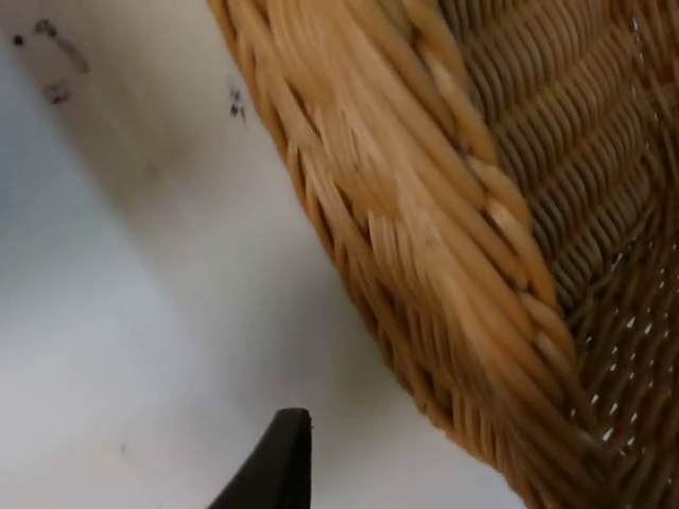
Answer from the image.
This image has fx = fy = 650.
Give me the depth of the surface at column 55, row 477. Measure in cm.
11.7
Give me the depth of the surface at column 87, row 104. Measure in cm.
12.2
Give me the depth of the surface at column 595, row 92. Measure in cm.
22.2
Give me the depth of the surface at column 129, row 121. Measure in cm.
12.7
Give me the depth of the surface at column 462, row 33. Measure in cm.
18.4
